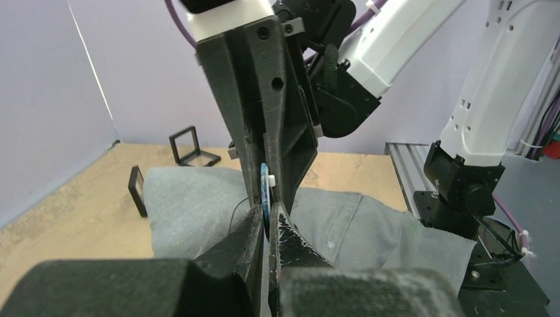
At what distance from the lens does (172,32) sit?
0.62m

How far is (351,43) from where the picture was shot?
0.28 meters

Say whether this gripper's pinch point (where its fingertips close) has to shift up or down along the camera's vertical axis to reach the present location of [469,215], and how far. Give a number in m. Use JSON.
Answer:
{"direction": "down", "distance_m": 0.049}

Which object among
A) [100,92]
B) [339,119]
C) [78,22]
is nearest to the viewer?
[339,119]

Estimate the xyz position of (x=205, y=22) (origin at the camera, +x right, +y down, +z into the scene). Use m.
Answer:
(-0.053, -0.093, 0.189)

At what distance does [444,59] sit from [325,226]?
1.390 ft

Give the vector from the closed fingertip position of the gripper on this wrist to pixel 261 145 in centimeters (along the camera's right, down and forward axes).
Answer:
(-0.7, -3.5, 3.9)

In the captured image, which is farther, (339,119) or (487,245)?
(487,245)

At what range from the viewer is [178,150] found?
0.69m

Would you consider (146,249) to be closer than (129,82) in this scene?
Yes

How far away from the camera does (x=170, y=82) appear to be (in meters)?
0.69

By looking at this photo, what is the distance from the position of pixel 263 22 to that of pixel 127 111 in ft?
2.33

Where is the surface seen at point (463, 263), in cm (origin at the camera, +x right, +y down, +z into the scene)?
(24.3, 13.9, 38.1)

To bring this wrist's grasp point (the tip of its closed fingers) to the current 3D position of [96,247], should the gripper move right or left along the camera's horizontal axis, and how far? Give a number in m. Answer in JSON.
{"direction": "left", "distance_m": 0.291}

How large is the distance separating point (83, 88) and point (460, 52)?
84.9 centimetres

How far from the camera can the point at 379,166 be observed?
629 mm

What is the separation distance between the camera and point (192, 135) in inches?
26.41

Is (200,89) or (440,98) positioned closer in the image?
(440,98)

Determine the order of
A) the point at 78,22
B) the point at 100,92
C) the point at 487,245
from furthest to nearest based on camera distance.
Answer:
the point at 100,92 > the point at 78,22 > the point at 487,245

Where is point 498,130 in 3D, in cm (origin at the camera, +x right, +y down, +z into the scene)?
(25.5, -3.7, 33.3)

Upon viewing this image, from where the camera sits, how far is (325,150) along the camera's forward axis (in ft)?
2.39

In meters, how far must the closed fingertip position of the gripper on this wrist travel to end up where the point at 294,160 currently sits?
0.06

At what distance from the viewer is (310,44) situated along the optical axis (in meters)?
0.26

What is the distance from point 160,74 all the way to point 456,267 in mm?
709

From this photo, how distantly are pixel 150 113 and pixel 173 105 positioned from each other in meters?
0.07

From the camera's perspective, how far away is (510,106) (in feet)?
1.05

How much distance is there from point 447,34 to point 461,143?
0.31 meters
